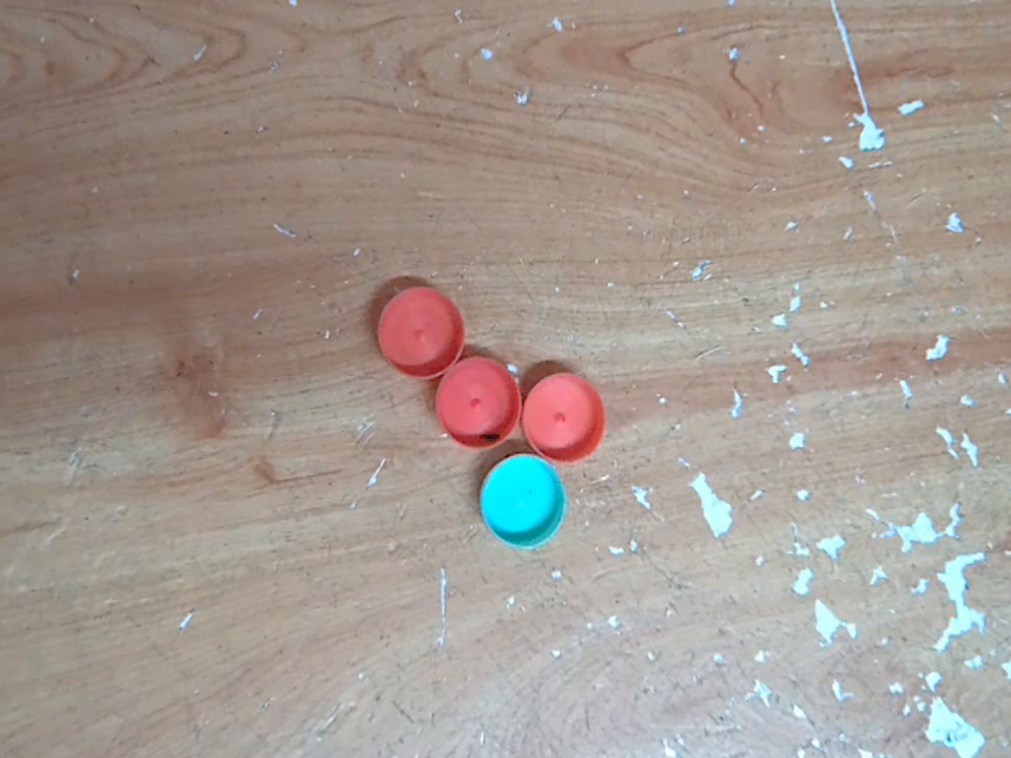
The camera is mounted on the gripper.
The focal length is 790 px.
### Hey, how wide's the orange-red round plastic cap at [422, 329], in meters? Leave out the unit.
0.027

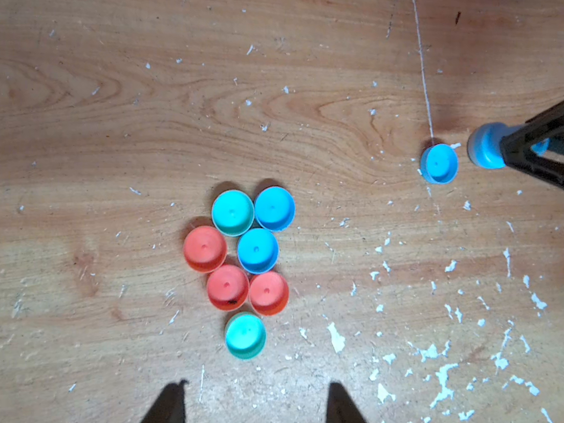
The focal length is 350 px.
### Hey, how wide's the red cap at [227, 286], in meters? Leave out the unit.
0.026

